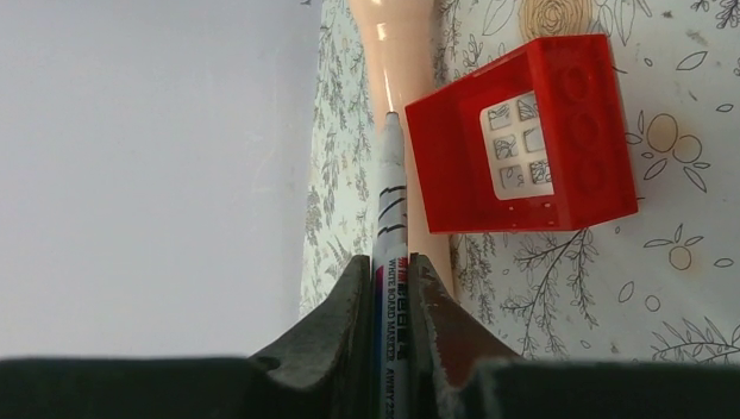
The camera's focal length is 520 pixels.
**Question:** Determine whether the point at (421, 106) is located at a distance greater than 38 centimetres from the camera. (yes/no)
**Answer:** No.

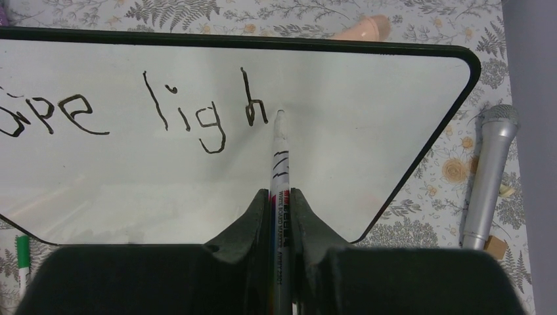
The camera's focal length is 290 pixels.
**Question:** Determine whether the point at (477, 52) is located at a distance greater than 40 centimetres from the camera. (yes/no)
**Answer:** Yes.

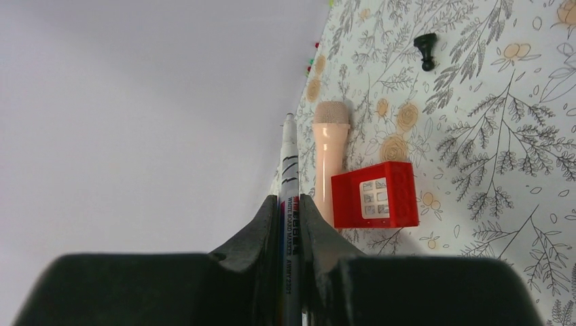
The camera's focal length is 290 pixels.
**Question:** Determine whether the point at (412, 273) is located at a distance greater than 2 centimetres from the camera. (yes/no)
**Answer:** Yes.

